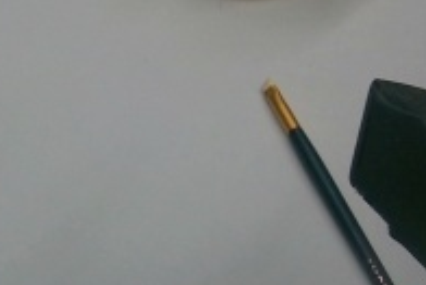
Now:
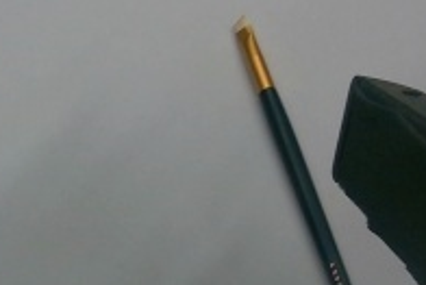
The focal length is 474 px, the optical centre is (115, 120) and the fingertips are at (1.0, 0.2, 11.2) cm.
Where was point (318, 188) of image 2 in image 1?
[348, 202]
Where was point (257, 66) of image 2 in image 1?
[284, 113]
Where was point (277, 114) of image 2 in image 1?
[306, 148]
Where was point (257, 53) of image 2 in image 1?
[283, 104]
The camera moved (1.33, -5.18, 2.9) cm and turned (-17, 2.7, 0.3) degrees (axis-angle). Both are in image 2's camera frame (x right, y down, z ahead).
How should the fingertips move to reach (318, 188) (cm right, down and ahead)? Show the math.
Match in image 1: (348, 202)
Lens distortion: small
Corrected for the turn = (348, 202) rotated by (17, -2.7, -0.3) degrees = (319, 59)
Disparity in y = 59 - 188 = -129 px
Pixels from centre = 59 - 120 = -61 px
Depth = (focal length × move down - pixels from centre × move ahead) / disparity = (474 × (-5.18) - (-61) × 2.9) / (-129) = (-2455.32 - (-176.9)) / (-129) = -2278.42 / (-129) = 17.7 cm
Right of the camera = (x - centre x) × depth / focal length = (318 - 115) × 17.7 / 474 = 7.6 cm
Down from the camera = (y - centre y) × depth / focal length = (188 - 120) × 17.7 / 474 = 2.5 cm
Offset = (right, down, depth) - fingertips = (7.6, 2.5, 17.7) - (1.0, 0.2, 11.2) = (6.6, 2.3, 6.5) cm
If I closed now, would that point be between the fingertips? no
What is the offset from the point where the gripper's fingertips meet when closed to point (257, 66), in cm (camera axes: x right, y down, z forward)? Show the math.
Match in image 1: (284, 113)
Lens distortion: small
Corrected for the turn = (284, 113) rotated by (17, -2.7, -0.3) degrees = (266, -32)
Disparity in y = -32 - 66 = -98 px
Pixels from centre = -32 - 120 = -152 px
Depth = (focal length × move down - pixels from centre × move ahead) / disparity = (474 × (-5.18) - (-152) × 2.9) / (-98) = (-2455.32 - (-440.8)) / (-98) = -2014.52 / (-98) = 20.6 cm
Right of the camera = (x - centre x) × depth / focal length = (257 - 115) × 20.6 / 474 = 6.2 cm
Down from the camera = (y - centre y) × depth / focal length = (66 - 120) × 20.6 / 474 = -2.3 cm
Offset = (right, down, depth) - fingertips = (6.2, -2.3, 20.6) - (1.0, 0.2, 11.2) = (5.2, -2.5, 9.4) cm
If I closed now, would that point be between the fingertips? no
